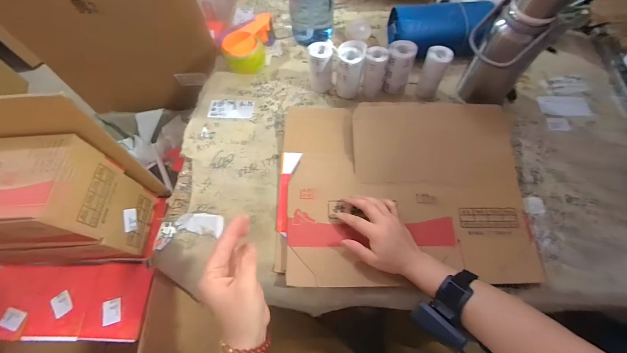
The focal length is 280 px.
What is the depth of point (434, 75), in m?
0.548
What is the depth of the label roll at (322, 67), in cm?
60.8
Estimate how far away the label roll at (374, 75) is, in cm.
59.5
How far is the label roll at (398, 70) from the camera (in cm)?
59.0
